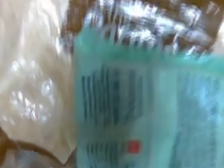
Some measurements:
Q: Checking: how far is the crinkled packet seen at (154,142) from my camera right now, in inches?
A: The crinkled packet seen at (154,142) sits about 4.6 inches away.
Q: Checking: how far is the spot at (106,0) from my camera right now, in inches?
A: The spot at (106,0) sits about 5.6 inches away.
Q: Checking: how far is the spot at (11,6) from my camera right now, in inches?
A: The spot at (11,6) sits about 6.0 inches away.
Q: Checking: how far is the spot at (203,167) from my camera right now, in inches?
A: The spot at (203,167) sits about 4.6 inches away.
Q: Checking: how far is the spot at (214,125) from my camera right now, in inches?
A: The spot at (214,125) sits about 4.8 inches away.
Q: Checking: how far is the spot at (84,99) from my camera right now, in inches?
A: The spot at (84,99) sits about 5.0 inches away.
